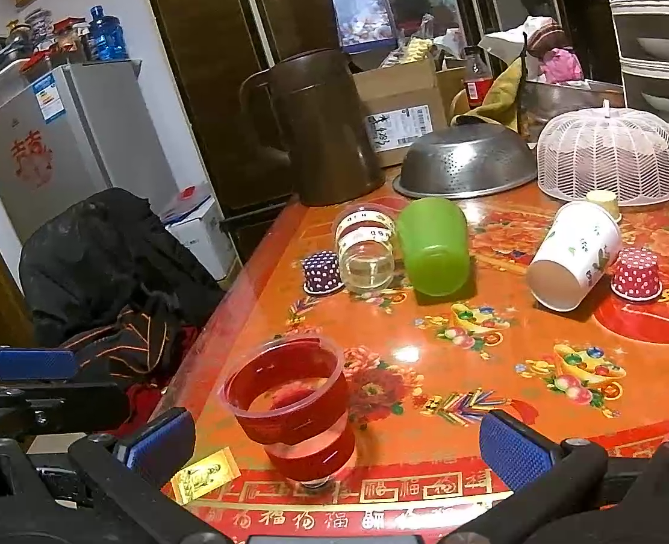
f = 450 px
[request] Compared with the green cup, is point (15,121) closer to the camera? Answer 'not visible' if you can't see it.
[reply] No
[request] is there a jar here
[reply] Yes
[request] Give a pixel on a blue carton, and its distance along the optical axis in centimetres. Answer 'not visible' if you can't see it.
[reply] not visible
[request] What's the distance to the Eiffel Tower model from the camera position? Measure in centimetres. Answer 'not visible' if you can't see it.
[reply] not visible
[request] For the paper cup near (573,262) and point (268,93), whose distance to the camera is larger? Answer 'not visible' if you can't see it.
[reply] Point (268,93)
